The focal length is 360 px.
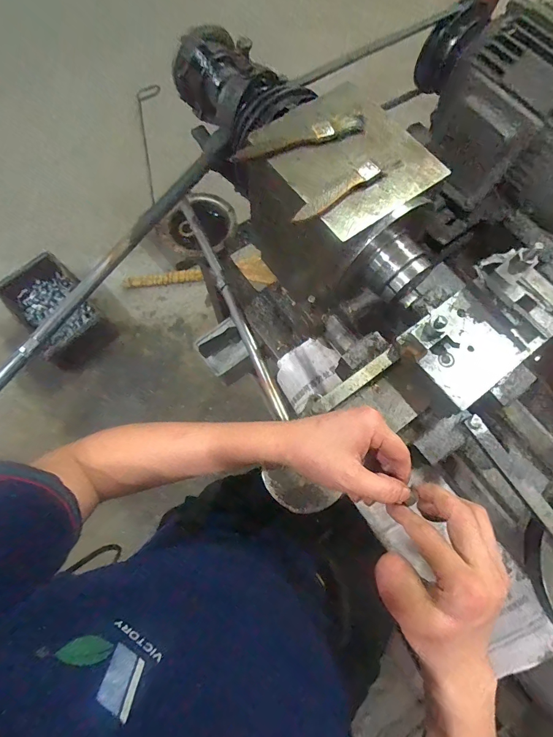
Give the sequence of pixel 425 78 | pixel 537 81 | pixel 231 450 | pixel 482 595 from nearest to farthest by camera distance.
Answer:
pixel 482 595 < pixel 231 450 < pixel 537 81 < pixel 425 78

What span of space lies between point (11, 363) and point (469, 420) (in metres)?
0.57

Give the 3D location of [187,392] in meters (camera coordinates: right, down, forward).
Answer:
(-0.359, 0.098, 1.451)

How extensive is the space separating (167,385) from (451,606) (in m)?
1.36

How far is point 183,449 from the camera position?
321 millimetres

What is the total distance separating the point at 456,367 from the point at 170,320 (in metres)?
1.28

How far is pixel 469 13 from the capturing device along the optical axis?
0.55 metres

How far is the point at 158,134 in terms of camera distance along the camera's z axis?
3.843 ft

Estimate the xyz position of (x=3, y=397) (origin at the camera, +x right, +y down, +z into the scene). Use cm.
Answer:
(-92.3, 9.6, 120.9)

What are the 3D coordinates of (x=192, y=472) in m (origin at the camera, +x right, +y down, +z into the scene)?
(-0.080, 0.098, 0.339)

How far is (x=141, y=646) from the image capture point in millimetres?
200

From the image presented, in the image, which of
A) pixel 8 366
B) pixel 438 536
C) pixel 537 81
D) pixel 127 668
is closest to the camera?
pixel 127 668

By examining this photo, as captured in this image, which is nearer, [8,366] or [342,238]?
[342,238]

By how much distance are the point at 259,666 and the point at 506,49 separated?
0.79m

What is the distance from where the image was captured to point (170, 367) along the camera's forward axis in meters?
1.49

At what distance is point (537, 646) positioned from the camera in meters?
0.49

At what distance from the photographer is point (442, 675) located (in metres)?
0.24

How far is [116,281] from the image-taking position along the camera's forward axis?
4.691ft

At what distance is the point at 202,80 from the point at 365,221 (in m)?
0.36

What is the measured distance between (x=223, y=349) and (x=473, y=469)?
46.5 centimetres

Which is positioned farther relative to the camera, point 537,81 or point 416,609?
point 537,81

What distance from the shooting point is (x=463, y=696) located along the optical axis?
0.25m

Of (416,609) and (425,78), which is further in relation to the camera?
(425,78)
